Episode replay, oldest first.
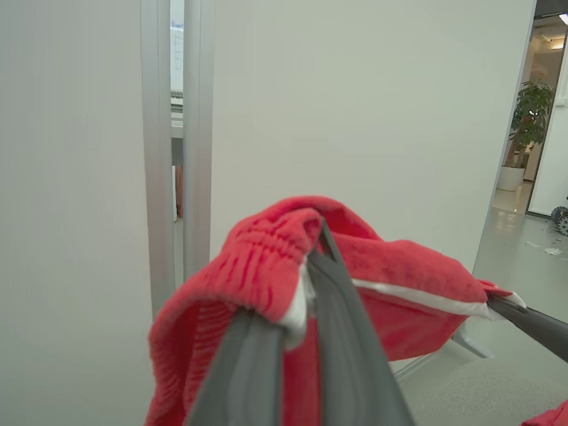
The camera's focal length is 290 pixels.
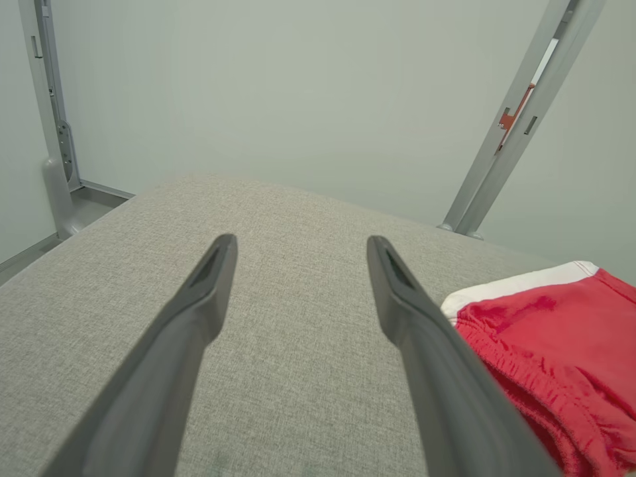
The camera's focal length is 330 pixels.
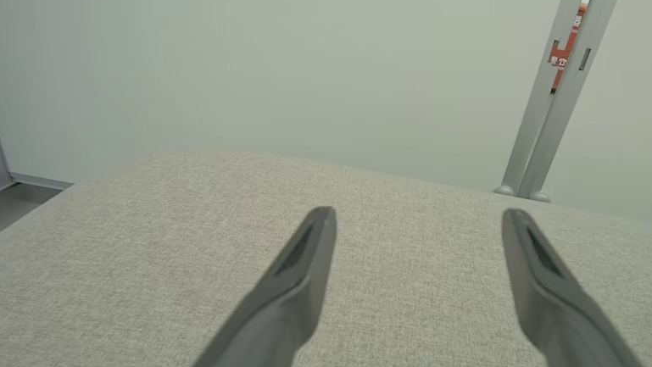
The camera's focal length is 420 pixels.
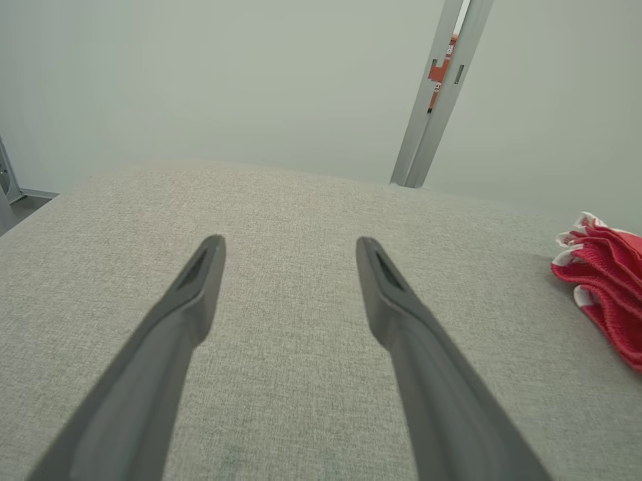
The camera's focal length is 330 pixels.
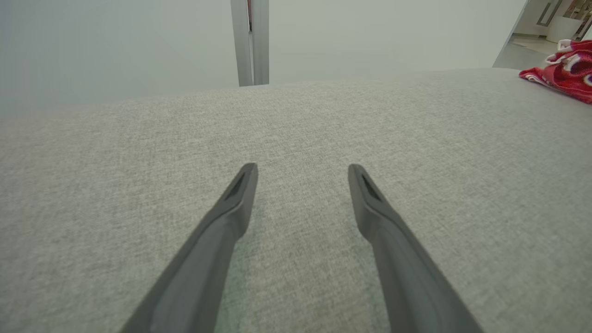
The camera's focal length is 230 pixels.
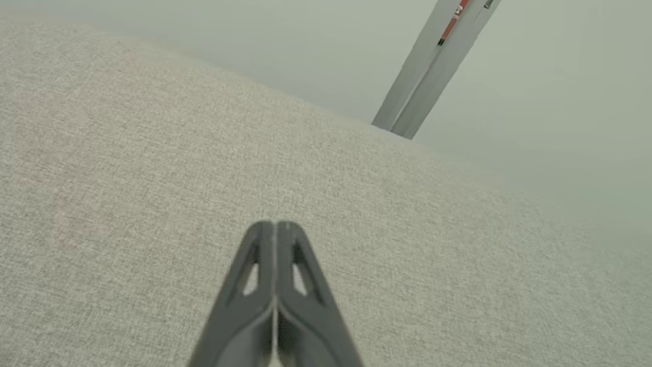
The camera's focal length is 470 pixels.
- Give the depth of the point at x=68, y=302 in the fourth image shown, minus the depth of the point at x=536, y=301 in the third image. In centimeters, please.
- 13.6 cm
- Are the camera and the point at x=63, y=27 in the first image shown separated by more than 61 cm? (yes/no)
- no
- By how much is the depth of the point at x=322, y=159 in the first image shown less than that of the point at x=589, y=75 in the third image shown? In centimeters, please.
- 9.2 cm
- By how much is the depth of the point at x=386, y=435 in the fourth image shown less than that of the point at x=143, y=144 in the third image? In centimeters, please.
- 66.2 cm
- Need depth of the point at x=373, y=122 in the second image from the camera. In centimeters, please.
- about 66.2 cm
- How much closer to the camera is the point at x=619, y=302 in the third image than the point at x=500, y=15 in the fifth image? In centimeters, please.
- 47.7 cm
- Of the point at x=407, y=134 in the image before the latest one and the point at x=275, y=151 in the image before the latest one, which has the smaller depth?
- the point at x=275, y=151 in the image before the latest one
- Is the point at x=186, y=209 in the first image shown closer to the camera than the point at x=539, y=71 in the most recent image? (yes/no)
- yes
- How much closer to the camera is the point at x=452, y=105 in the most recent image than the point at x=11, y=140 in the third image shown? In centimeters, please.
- 12.6 cm
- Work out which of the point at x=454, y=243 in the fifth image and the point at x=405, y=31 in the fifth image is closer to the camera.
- the point at x=454, y=243 in the fifth image
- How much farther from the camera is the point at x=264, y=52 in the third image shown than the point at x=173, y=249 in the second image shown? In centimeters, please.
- 42.2 cm
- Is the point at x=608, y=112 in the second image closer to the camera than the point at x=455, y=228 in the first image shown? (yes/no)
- yes
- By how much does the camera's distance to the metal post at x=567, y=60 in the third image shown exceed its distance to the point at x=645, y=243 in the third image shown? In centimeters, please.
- about 25.5 cm
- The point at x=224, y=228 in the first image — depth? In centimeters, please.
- about 44.6 cm
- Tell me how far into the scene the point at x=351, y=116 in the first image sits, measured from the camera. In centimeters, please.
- about 51.9 cm
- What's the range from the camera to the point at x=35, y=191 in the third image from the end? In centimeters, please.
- about 78.5 cm
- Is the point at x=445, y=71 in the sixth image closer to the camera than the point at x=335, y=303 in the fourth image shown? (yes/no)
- no
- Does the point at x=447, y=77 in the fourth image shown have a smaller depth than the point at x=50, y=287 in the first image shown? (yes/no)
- no
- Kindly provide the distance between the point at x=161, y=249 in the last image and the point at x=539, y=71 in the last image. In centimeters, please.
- about 69.5 cm
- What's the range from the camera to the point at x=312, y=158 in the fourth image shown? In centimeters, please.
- about 74.3 cm
